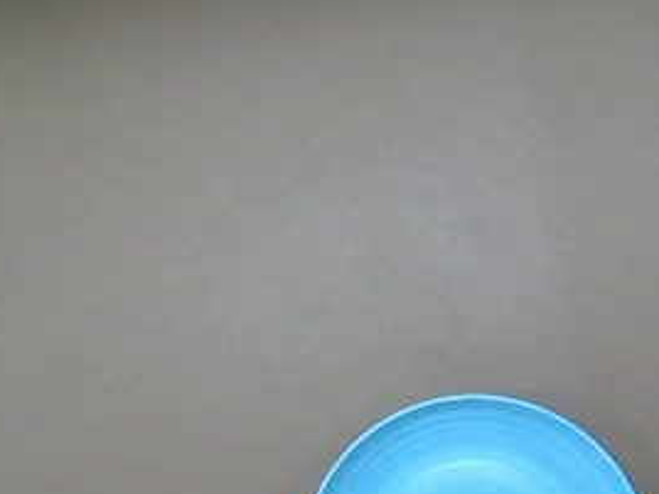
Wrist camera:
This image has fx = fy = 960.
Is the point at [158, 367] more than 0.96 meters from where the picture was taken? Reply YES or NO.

NO

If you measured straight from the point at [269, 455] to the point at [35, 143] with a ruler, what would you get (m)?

0.24

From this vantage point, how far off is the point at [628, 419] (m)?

0.54

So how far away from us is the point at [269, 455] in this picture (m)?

0.56

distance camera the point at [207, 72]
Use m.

0.59

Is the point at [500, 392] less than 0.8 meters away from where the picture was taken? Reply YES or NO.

YES

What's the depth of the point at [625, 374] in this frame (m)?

0.54

